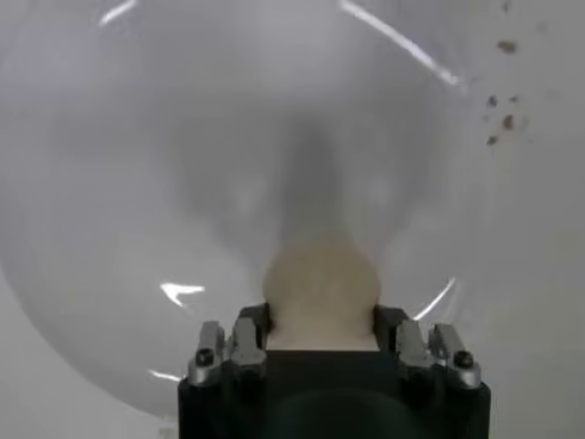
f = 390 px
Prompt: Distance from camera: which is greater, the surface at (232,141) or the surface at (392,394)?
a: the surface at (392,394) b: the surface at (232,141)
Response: b

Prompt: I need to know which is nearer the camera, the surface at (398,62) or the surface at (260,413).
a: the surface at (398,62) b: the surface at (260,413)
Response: b

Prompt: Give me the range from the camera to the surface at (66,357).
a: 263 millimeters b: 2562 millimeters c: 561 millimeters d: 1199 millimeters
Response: a

